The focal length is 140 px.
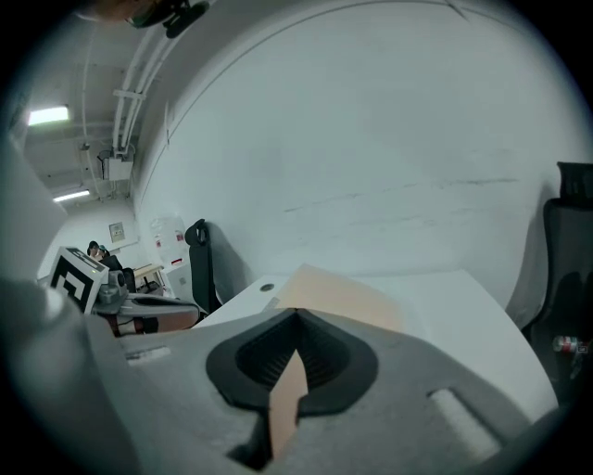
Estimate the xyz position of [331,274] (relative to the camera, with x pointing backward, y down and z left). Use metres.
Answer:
(-0.575, 0.160, -0.144)

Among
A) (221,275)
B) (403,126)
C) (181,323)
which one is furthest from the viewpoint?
(221,275)

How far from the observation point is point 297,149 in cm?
51.0

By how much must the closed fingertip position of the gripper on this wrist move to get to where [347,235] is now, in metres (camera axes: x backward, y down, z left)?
(-0.403, -0.059, -0.198)

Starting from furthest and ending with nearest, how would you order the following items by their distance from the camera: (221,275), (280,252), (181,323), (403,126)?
(221,275) → (280,252) → (403,126) → (181,323)

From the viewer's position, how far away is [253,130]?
56.8 centimetres

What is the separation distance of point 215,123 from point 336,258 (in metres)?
1.052

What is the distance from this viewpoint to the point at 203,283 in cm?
75.9

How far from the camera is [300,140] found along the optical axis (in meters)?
0.495

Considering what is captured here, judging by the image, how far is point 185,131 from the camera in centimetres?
82.3

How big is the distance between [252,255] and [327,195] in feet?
1.690

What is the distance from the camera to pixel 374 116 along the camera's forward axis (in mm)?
359

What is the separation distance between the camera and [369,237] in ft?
1.562

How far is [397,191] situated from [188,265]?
155.0cm

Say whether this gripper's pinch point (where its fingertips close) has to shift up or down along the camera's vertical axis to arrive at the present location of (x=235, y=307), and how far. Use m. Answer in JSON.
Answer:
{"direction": "down", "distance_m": 0.222}

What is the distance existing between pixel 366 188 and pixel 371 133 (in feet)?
0.657

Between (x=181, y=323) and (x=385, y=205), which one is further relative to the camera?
(x=385, y=205)

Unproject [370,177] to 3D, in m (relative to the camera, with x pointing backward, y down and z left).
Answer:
(-0.427, -0.203, -0.250)

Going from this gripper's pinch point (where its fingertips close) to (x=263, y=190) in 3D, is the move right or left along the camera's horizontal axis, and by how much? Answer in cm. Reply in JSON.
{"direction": "left", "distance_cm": 15.1}

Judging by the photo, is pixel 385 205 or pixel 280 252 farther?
pixel 280 252

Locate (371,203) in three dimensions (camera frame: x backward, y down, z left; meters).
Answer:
(-0.447, -0.115, -0.257)

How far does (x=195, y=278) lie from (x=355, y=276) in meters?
1.031

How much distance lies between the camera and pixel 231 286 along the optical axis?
3.094 ft

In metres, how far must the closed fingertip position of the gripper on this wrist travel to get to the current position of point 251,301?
0.480

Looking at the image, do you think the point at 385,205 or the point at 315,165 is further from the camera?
the point at 315,165

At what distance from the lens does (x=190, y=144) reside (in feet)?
2.681

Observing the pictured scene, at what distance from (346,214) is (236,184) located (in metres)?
0.575
